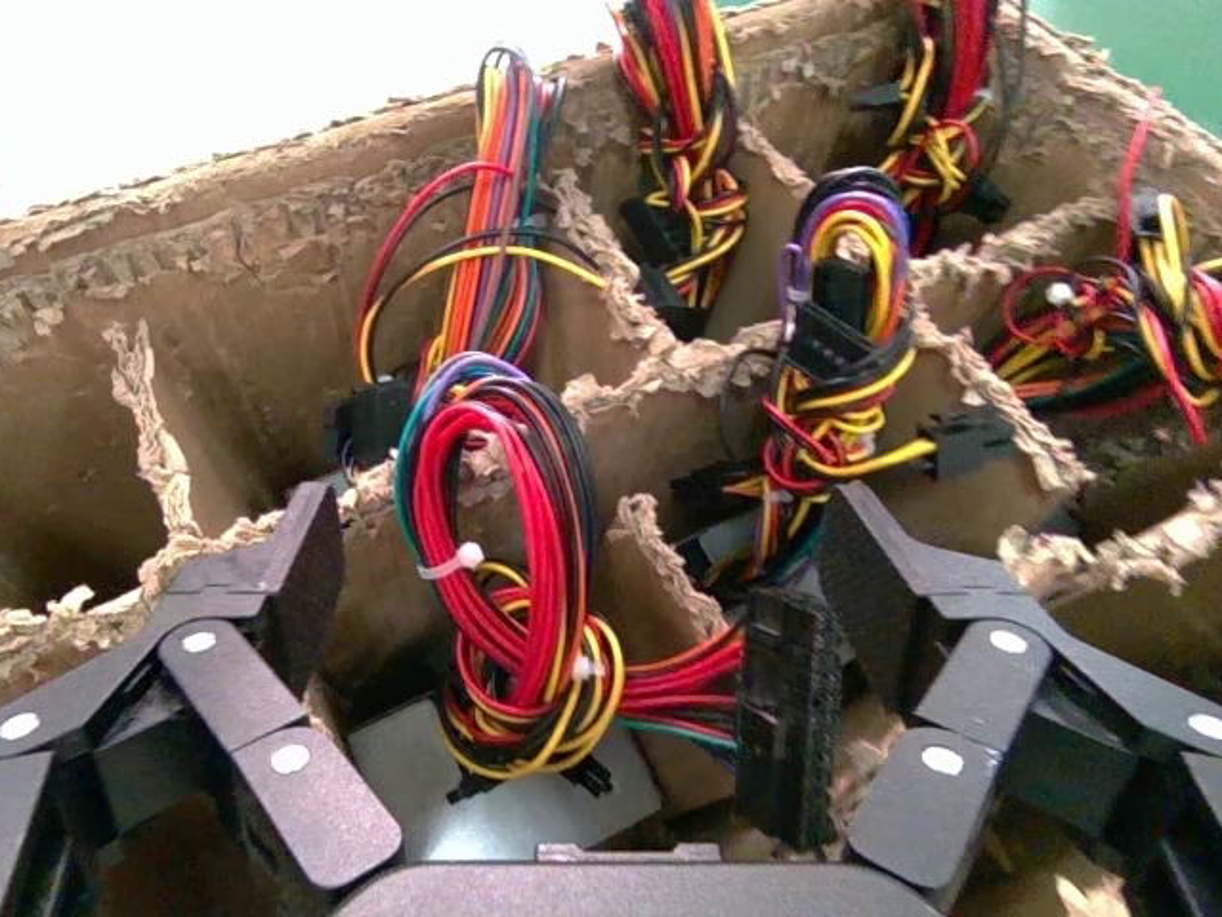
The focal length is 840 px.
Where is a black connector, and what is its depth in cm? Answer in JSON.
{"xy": [974, 434], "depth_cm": 20.1}
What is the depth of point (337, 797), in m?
0.08
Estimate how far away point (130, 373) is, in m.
0.23
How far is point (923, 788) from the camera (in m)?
0.08
